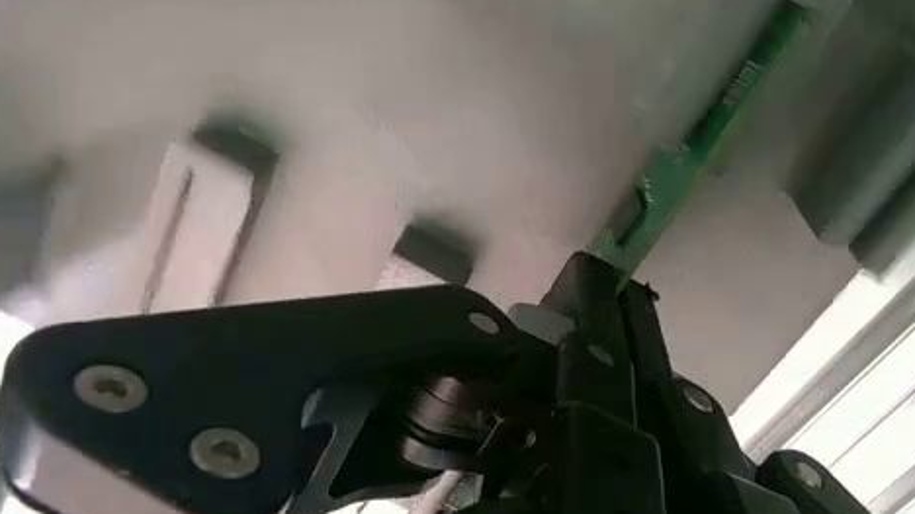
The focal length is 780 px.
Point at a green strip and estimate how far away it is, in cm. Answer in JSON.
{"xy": [675, 169], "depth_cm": 15.0}
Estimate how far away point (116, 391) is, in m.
0.075
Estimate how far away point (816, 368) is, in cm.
19.0
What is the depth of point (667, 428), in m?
0.121
